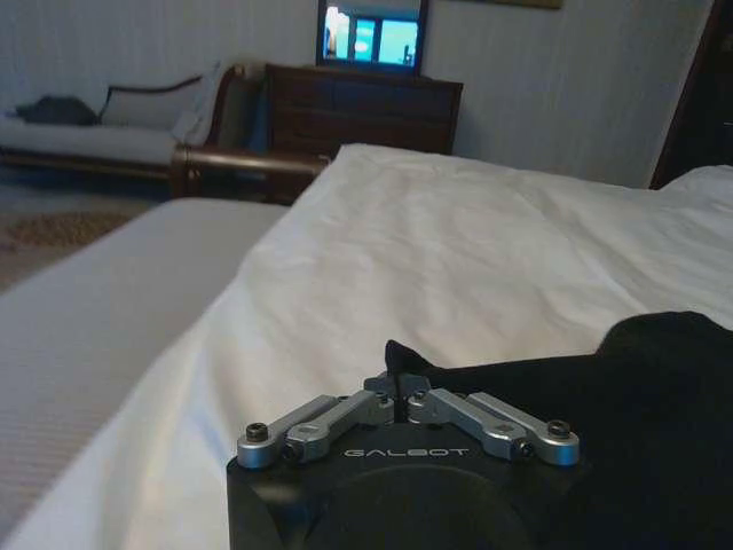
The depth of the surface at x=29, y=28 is 2.9 m.
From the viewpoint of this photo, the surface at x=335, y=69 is 2.6 m away.
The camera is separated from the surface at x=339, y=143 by 2.7 m.
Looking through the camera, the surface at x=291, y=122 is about 2.7 m away.
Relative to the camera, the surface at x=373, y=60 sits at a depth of 3.0 m.
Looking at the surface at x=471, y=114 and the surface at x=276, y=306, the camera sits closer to the surface at x=276, y=306.
